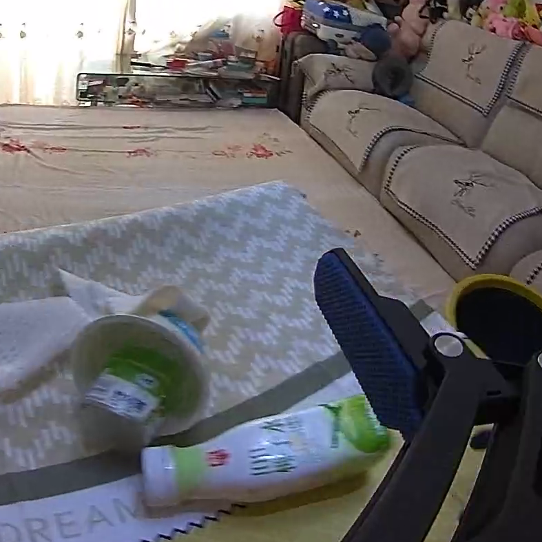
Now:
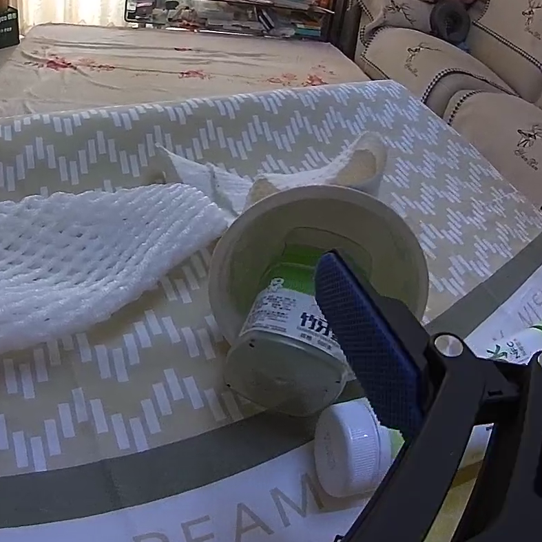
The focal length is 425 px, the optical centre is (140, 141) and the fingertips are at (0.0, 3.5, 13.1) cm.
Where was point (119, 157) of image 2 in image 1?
[30, 273]
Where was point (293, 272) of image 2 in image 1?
[119, 364]
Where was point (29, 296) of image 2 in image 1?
out of view
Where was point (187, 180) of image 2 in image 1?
[73, 293]
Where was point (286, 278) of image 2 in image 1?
[113, 368]
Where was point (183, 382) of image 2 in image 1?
[60, 429]
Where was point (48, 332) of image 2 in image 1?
out of view
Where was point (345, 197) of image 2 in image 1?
[142, 323]
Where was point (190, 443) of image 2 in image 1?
[63, 466]
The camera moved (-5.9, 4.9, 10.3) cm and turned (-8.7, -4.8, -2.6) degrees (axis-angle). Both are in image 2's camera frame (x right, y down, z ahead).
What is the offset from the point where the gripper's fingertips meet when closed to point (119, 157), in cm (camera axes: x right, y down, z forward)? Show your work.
Match in image 1: (30, 273)
Lens distortion: too large to triangulate
Depth: about 28.4 cm
Right of the camera = (x - centre x) * depth / focal length = (119 - 140) * 28.4 / 425 = -1.4 cm
Down from the camera = (y - centre y) * depth / focal length = (157 - 141) * 28.4 / 425 = 1.1 cm
Offset = (right, down, depth) - fingertips = (-1.4, 1.1, 28.4) - (0.0, 3.5, 13.1) = (-1.4, -2.4, 15.3) cm
Between the fingers? no
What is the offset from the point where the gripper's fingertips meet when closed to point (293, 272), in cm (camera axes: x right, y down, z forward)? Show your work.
Match in image 1: (119, 364)
Lens distortion: too large to triangulate
Depth: about 15.5 cm
Right of the camera: about 6.0 cm
Down from the camera: about 5.2 cm
Offset = (right, down, depth) - fingertips = (6.0, 5.2, 15.5) - (0.0, 3.5, 13.1) = (6.0, 1.7, 2.4) cm
Between the fingers? no
